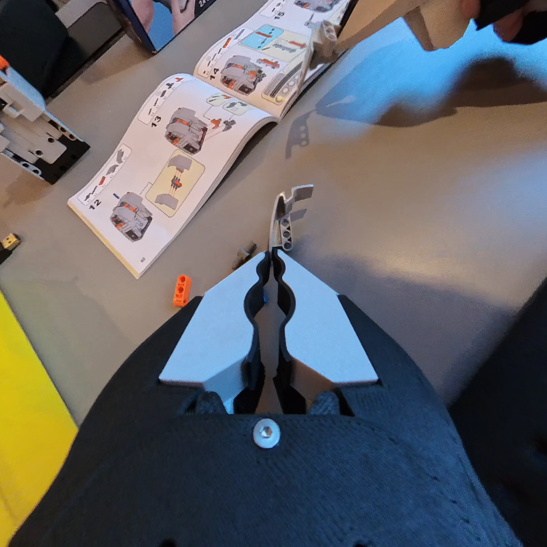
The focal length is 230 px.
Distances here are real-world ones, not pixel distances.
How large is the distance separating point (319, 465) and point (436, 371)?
4.74 inches

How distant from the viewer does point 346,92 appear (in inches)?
7.85

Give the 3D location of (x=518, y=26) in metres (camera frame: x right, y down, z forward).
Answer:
(0.166, -0.167, 0.155)

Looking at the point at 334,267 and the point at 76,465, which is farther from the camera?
the point at 334,267

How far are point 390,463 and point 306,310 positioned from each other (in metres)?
0.05

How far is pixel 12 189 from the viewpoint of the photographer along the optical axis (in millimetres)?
252

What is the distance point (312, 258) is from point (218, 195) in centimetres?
9.8

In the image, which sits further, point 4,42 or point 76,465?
point 4,42

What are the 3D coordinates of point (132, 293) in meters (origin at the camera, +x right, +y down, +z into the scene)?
(-0.114, 0.016, 0.185)

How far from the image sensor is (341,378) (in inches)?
2.55

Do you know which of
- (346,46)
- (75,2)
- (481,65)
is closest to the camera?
(346,46)

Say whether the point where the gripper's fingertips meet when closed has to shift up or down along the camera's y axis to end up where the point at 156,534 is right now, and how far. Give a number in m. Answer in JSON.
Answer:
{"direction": "down", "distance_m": 0.057}

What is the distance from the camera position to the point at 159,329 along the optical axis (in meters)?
0.08

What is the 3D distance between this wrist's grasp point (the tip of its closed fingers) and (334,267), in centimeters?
4.4

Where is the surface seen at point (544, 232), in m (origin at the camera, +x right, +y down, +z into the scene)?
(0.164, -0.025, 0.139)

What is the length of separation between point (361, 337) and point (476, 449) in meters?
0.09

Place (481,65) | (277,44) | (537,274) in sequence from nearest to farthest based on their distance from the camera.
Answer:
(537,274), (481,65), (277,44)

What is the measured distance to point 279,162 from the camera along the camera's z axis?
19.3cm

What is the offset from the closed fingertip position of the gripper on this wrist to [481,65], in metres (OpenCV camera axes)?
(0.164, -0.149, 0.027)

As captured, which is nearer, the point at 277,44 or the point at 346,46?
the point at 346,46

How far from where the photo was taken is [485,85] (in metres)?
0.17

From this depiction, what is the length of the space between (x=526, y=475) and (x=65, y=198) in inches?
14.92

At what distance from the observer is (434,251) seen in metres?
0.15

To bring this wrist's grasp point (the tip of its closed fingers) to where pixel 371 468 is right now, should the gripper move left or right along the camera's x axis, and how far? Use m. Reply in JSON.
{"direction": "right", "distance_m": 0.020}

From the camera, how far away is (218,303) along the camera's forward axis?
0.09 metres

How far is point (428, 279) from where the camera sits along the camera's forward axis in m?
0.14

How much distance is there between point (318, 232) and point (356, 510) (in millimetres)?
148
